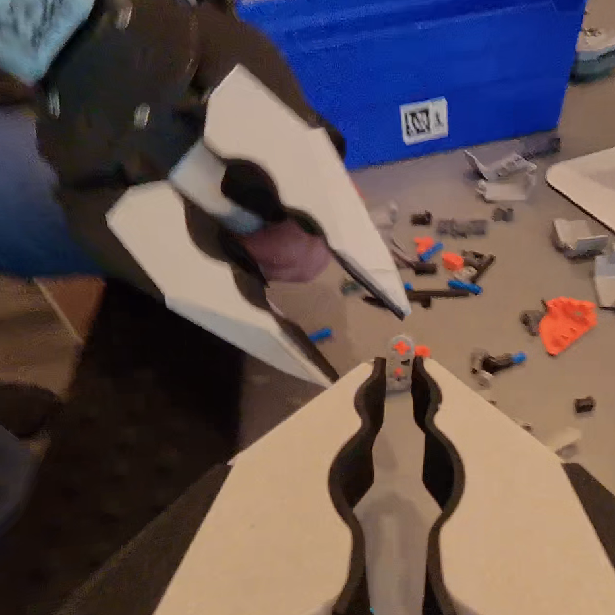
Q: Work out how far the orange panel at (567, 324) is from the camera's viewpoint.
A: around 29.5 cm
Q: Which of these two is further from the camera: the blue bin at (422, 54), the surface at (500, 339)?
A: the blue bin at (422, 54)
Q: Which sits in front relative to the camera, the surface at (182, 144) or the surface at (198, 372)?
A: the surface at (182, 144)
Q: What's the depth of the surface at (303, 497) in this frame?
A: around 8.3 cm
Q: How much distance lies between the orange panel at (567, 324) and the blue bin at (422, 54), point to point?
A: around 27.0 cm
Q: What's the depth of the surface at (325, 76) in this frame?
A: around 46.6 cm
